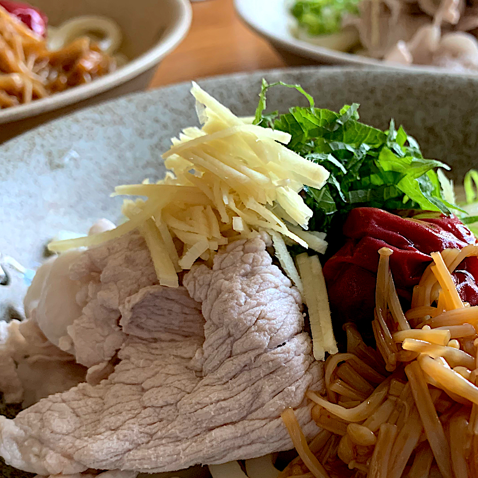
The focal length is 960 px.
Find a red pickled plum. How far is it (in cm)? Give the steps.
Pixel: (403, 260)
Opposite edges: (322, 271), (473, 242)
Span in pixels = sqrt((473 - 322)**2 + (271 - 242)**2) = 154 px
Actual span ~ 3.3 cm
Distance from the camera = focal length * actual span / span in pixels = 960 * 3.3 / 154 = 20.6 cm
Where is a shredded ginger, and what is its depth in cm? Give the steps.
Pixel: (223, 200)
Opposite edges: (54, 241), (321, 186)
Span in pixels = sqrt((321 - 54)**2 + (241 - 186)**2) = 273 px
Actual span ~ 5.8 cm
Distance from the camera = focal length * actual span / span in pixels = 960 * 5.8 / 273 = 20.4 cm
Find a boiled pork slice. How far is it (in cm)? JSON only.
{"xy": [173, 368], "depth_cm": 20.6}
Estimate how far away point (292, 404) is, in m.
0.197
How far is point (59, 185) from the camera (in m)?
0.267
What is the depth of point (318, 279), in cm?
20.7
